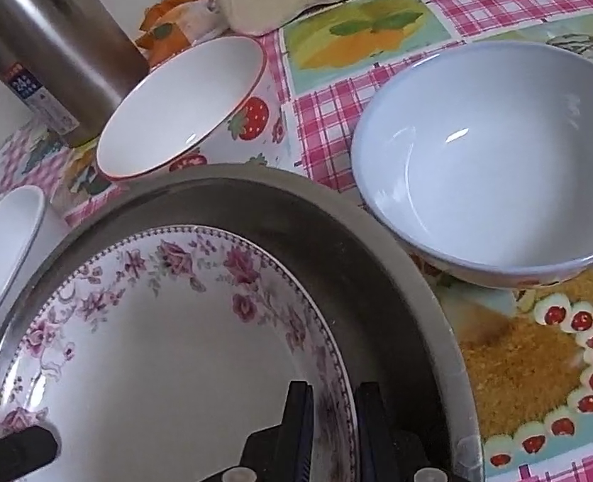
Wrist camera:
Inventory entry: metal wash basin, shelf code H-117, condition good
Does the pale blue bowl @ (507, 162) appear closer to the camera than the strawberry bowl @ (184, 106) in this picture? (Y/N)
Answer:
Y
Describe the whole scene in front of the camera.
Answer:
A large metal basin holding a white plate with a pink floral border sits on a colourful tablecloth printed with food pictures and pink checks. Several bowls and a metallic cylindrical container stand around it. Dark gripper parts show along the bottom edge.
Find the distance between the steel dish @ (390, 276) and the camera. Use a full sentence.
Answer:
The steel dish @ (390, 276) sits 114 mm from the camera.
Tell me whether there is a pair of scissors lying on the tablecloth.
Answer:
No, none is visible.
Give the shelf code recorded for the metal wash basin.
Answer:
H-117
Could you estimate how far the point @ (0, 255) is from the camera? Use a full sentence.
Answer:
The point @ (0, 255) has a depth from the camera of 287 mm.
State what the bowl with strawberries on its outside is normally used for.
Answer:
It is normally used for holding or serving food.
What depth does the camera see the floral plate @ (163, 347) at? Use a full sentence.
Answer:
Seen from the camera, the floral plate @ (163, 347) lies at a depth of 175 mm.
